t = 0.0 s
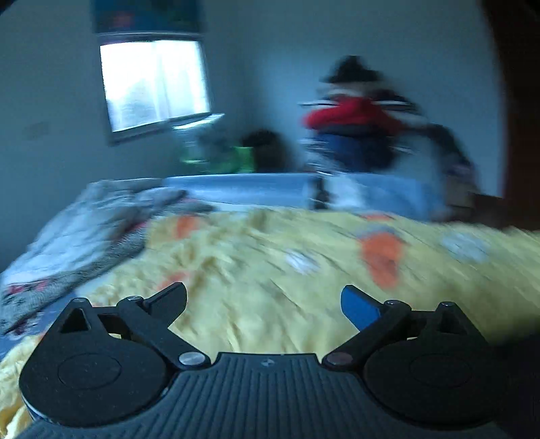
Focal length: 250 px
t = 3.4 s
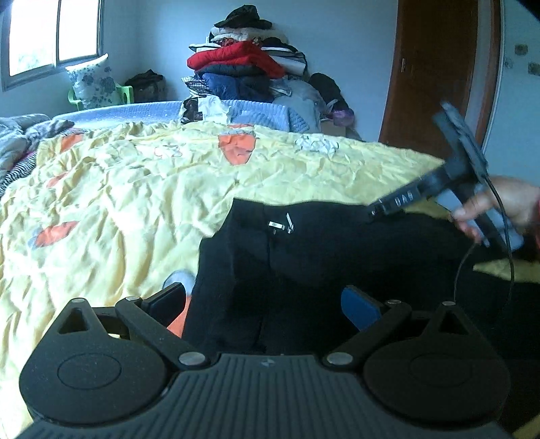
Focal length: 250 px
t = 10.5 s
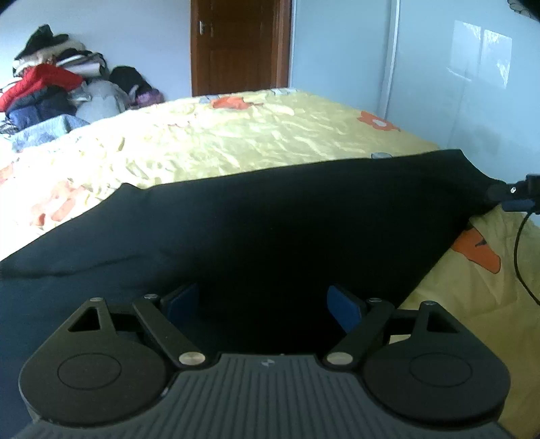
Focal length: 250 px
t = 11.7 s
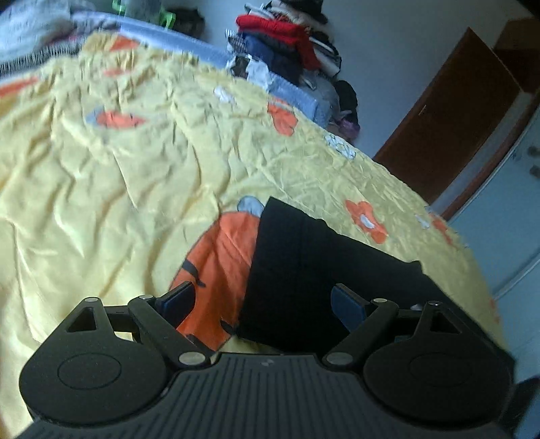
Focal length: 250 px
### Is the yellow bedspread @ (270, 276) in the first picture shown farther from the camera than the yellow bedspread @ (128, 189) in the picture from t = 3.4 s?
Yep

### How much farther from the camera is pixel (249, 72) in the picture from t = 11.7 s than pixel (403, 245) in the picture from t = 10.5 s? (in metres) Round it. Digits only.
0.6

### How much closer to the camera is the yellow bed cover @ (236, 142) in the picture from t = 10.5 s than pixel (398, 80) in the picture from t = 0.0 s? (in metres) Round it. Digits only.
1.3

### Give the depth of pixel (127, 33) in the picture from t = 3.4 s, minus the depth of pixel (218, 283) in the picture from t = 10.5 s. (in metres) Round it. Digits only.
1.6

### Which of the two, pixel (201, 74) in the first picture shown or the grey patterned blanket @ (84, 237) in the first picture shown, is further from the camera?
pixel (201, 74) in the first picture shown

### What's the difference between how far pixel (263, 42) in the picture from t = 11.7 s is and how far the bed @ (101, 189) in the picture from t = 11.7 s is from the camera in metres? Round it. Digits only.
1.2

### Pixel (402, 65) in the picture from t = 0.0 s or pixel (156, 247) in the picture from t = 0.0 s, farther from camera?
pixel (402, 65) in the picture from t = 0.0 s

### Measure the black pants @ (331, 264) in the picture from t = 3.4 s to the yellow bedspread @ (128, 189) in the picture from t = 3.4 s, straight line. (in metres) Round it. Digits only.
0.3

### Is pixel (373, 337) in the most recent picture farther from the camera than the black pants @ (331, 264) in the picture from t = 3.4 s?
Nope

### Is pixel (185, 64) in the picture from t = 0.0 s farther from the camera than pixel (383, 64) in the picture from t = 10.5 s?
Yep

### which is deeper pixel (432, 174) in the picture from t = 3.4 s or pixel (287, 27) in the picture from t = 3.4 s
pixel (287, 27) in the picture from t = 3.4 s

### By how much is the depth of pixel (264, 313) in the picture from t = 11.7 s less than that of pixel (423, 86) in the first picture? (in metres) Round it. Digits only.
1.4

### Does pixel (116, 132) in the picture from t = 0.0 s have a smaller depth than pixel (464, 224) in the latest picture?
Nope

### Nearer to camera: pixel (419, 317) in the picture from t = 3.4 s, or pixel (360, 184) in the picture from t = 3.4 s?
pixel (419, 317) in the picture from t = 3.4 s

